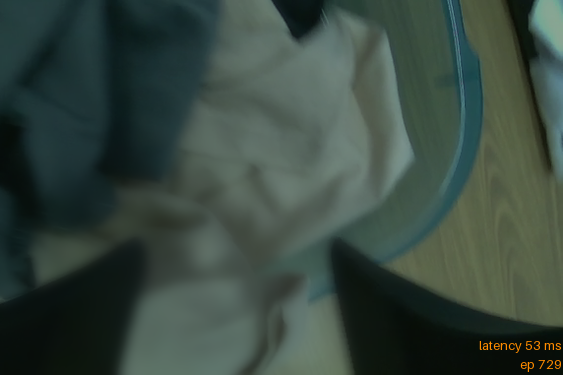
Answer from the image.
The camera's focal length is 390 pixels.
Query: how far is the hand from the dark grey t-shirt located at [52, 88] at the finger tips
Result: From the end effector fingertips to the dark grey t-shirt located at [52, 88] it is 8.8 centimetres.
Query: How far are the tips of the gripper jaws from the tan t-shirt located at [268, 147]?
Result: The gap between the jaw tips and the tan t-shirt located at [268, 147] is about 7.5 centimetres.
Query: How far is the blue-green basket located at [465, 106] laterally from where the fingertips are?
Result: Taken left-right from the claw, the blue-green basket located at [465, 106] is located 11.9 centimetres to the right.
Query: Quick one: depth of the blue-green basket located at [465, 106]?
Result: The blue-green basket located at [465, 106] sits 20.0 centimetres from the camera.
